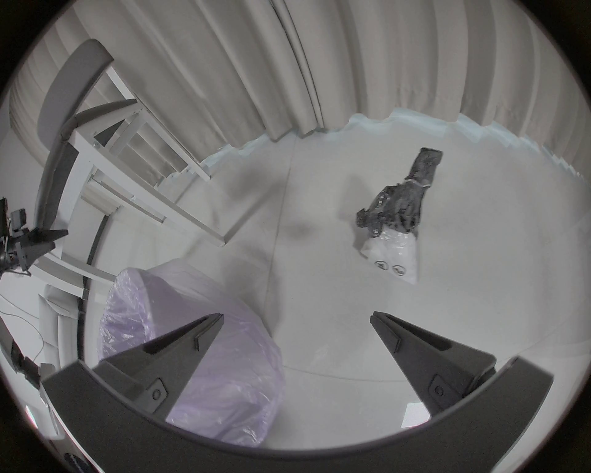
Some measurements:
Which one is farther, camera-wise: point (331,155) or point (400,300)? Use a full sentence.

Comparing point (331,155) with point (400,300), the object at greater depth is point (331,155).

Which of point (164,154) and point (418,305) is at the front, depth-wise? Use a full sentence.

Of point (164,154) and point (418,305), nearest the camera position is point (418,305).

For this image, determine the depth of point (232,293). Use a full sentence.

The distance between the lens and point (232,293) is 35.3 centimetres.

Which sits in front relative to the camera, point (223,178) or point (390,135)? Use a full sentence.

Comparing how far point (223,178) and point (390,135) are from the camera, the nearer is point (390,135).

Quick check: how far is point (418,305) from point (400,300)? Use a full sentence.

Measured in 3D, the distance from point (418,305) to point (400,300) is 3.5 centimetres.

